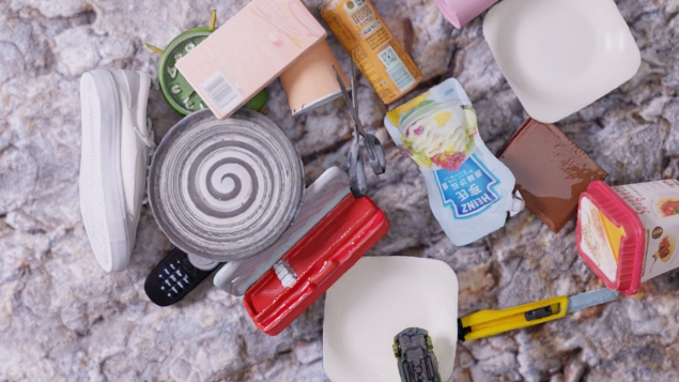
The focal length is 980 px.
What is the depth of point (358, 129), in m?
1.129
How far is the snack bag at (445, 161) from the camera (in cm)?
118.4
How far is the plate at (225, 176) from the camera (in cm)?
112.4
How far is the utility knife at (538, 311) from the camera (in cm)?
121.6
